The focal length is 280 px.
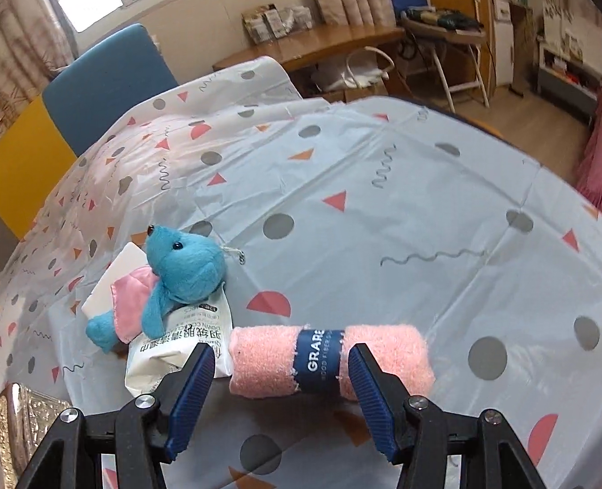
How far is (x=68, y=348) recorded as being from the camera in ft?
0.769

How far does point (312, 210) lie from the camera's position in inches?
10.57

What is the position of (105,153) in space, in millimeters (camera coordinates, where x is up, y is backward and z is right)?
(206, -447, -403)

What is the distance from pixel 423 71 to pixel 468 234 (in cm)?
155.1

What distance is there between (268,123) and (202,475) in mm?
469

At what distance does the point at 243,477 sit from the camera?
13.4 cm

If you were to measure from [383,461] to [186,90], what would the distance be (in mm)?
704

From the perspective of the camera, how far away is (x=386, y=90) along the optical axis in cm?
79.1

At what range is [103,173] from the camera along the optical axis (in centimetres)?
38.1

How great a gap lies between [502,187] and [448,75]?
63.73 inches

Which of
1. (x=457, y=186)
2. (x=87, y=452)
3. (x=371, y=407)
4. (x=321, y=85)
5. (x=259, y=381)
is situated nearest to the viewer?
(x=87, y=452)

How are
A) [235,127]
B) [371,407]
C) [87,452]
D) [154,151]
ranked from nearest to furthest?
[87,452], [371,407], [154,151], [235,127]

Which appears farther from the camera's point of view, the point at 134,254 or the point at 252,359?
the point at 134,254

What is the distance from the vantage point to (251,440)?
0.151 metres

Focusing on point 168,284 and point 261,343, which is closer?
point 261,343

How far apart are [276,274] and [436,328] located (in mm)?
137

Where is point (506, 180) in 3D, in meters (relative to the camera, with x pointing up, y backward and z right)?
(0.076, -0.227, 0.221)

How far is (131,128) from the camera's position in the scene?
506 millimetres

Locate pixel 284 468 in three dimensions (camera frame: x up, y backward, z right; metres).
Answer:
(-0.145, -0.134, -0.008)

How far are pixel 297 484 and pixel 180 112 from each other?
2.178ft

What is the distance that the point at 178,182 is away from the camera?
335 mm

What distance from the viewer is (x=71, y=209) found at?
0.470 meters

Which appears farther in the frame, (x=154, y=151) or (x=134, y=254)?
(x=154, y=151)
